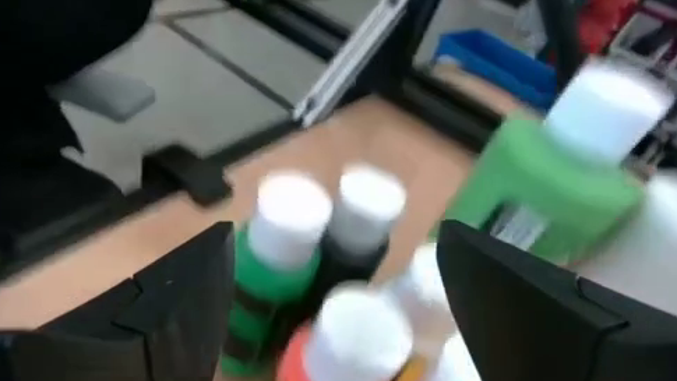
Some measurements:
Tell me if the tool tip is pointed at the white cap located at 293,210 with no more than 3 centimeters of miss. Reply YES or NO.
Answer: YES
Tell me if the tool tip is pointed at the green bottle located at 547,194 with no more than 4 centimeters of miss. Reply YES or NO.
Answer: NO
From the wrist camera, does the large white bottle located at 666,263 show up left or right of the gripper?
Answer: right
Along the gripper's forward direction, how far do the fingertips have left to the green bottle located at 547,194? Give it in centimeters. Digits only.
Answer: 3.8
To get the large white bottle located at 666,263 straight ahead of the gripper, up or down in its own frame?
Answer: down
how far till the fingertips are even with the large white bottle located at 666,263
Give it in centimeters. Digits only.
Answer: 2.9
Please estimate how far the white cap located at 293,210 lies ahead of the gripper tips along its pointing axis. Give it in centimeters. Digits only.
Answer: 4.4
